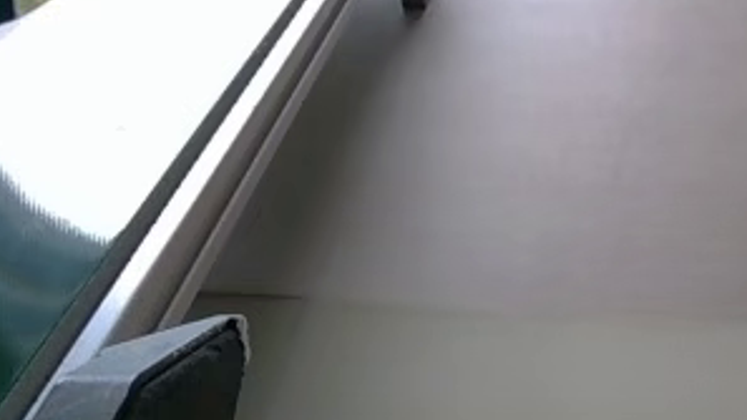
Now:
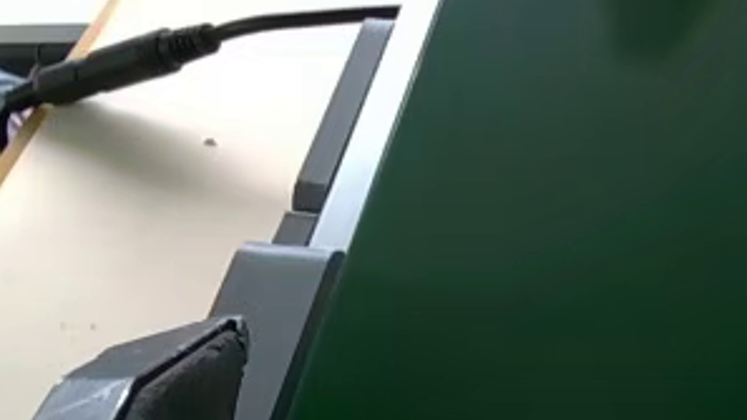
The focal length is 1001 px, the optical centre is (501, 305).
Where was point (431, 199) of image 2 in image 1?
out of view
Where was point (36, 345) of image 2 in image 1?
out of view
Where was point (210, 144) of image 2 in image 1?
out of view
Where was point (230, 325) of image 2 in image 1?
on the gripper
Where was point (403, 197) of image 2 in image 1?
out of view
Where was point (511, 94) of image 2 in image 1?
out of view
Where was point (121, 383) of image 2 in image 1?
on the gripper
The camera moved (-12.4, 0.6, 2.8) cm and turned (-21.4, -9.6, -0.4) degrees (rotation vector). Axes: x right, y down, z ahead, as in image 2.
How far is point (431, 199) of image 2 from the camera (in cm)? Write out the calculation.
In image 1: out of view, so can't triangulate
Depth ≈ 12.9 cm
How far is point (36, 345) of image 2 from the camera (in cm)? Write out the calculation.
In image 1: out of view, so can't triangulate
Depth ≈ 20.6 cm
